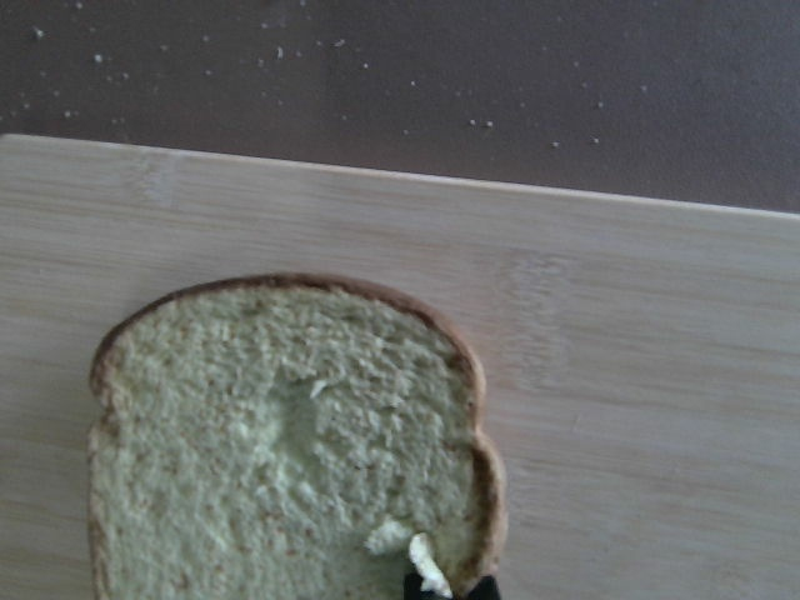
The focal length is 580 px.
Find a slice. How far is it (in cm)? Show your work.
Pixel: (288, 430)
Edge pixels: (89, 437), (486, 437)
Size in pixels = 486 - 89 = 397 px
Physical size ≈ 10.3 cm
Depth = focal length · physical size / size in pixels = 580 · 10.3 / 397 = 15.0 cm
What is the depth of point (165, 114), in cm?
18.0
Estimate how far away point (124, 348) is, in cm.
15.0
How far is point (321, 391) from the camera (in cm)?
14.5
